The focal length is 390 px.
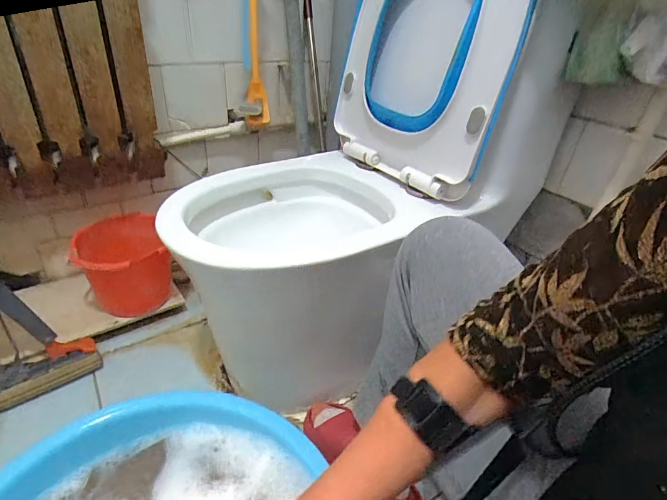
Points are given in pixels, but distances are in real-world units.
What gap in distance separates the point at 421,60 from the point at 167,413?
847 mm

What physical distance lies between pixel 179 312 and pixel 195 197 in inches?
14.11

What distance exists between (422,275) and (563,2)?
0.47 meters

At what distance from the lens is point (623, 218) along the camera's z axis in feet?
0.72

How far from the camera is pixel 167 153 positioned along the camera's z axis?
926 millimetres

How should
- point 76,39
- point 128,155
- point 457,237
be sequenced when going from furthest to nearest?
point 128,155
point 76,39
point 457,237

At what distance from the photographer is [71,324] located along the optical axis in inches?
31.98

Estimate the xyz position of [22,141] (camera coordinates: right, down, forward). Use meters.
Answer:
(-0.575, -0.201, 0.704)

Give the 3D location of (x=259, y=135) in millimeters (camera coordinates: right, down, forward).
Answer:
(-203, -312, 1053)

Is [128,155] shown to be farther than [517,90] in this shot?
Yes

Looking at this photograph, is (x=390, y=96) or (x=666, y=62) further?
(x=390, y=96)

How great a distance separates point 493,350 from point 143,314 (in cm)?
82.5

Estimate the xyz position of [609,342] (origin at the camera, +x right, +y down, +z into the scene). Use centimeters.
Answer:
(16.2, 5.5, 23.4)

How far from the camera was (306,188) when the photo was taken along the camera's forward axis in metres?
0.82

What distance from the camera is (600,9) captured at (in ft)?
1.88

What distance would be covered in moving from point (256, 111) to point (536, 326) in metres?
0.82

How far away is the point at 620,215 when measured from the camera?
0.732 feet

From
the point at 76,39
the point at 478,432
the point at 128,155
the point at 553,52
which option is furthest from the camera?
the point at 128,155

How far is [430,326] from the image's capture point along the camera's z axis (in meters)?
0.43

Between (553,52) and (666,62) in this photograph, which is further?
(553,52)

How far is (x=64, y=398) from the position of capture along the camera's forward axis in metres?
0.75

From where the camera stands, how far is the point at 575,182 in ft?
2.62

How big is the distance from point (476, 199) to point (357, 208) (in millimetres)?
236
